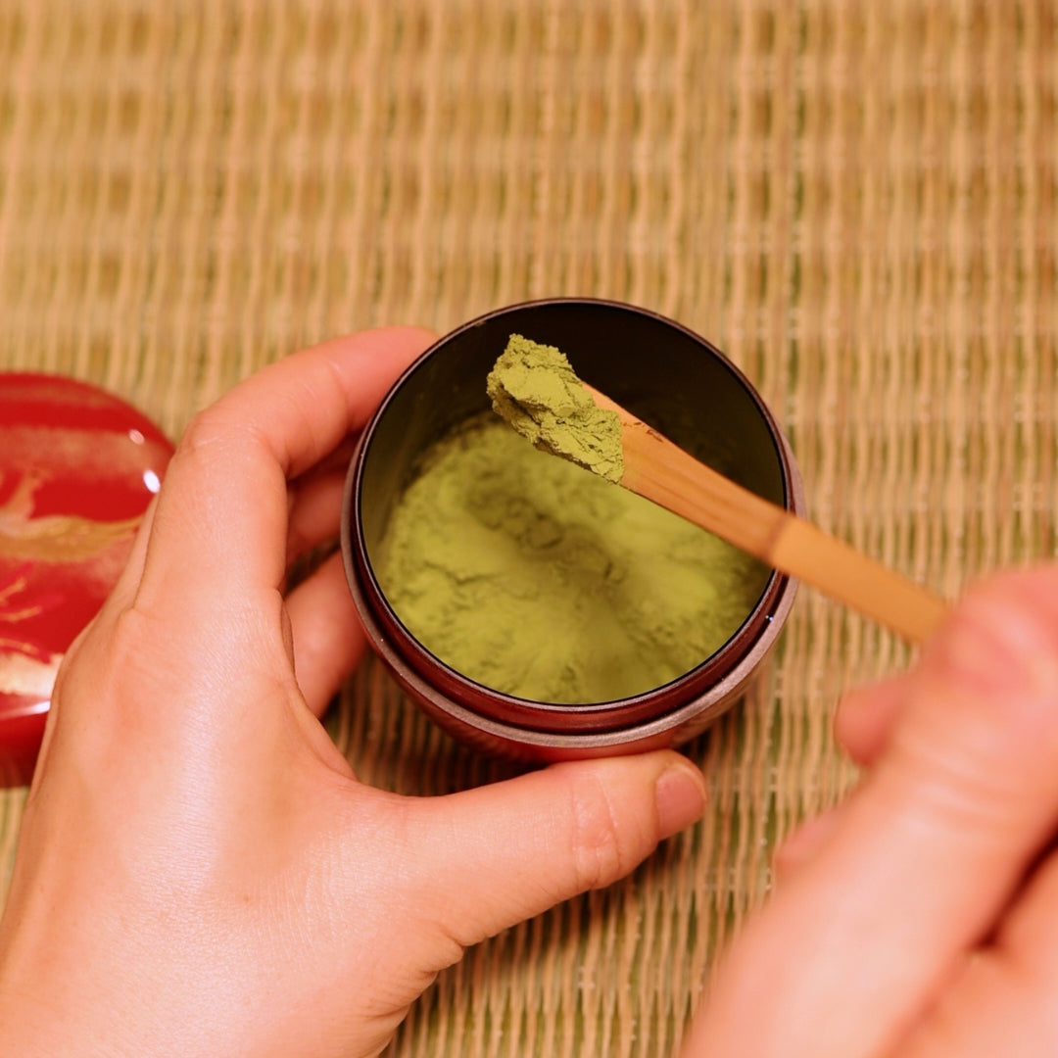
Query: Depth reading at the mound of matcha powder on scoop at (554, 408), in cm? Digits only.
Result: 24.1
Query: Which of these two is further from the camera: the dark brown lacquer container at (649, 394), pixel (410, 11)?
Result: pixel (410, 11)
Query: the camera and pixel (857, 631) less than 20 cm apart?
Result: no
